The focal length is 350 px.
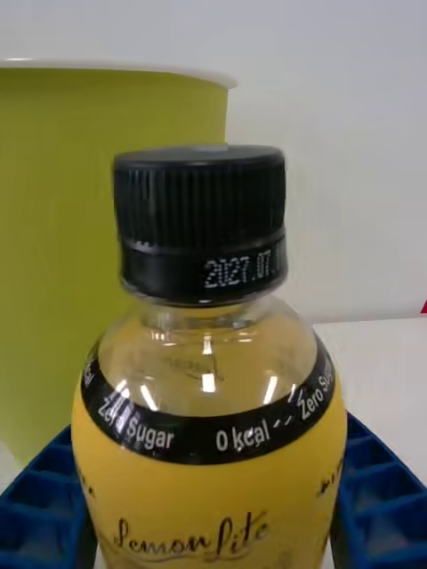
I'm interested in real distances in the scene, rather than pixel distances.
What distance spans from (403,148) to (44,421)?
356 mm

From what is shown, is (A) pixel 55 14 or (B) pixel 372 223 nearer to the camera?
(A) pixel 55 14

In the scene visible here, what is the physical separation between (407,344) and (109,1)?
1.283 ft

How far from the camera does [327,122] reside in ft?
0.982

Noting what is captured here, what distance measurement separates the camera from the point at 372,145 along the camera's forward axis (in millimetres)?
311

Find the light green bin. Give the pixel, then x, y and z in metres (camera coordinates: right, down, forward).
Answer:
(63, 223), at (-0.058, -0.024, 0.136)

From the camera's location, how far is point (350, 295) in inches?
15.14

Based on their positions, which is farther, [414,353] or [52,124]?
[414,353]

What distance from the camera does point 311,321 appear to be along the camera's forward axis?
0.396 meters

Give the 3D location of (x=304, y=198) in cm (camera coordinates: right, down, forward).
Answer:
(8.7, -8.2, 33.0)

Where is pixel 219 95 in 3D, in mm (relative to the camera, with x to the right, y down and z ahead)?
(3, -89, 163)

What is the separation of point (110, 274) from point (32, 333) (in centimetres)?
4.7

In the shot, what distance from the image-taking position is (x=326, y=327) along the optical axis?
379 mm

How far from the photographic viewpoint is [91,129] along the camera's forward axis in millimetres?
122

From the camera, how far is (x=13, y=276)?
144 millimetres

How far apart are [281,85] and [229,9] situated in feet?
0.217

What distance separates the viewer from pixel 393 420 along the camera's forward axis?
10.37 inches

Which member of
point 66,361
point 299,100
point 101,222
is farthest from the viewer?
point 299,100
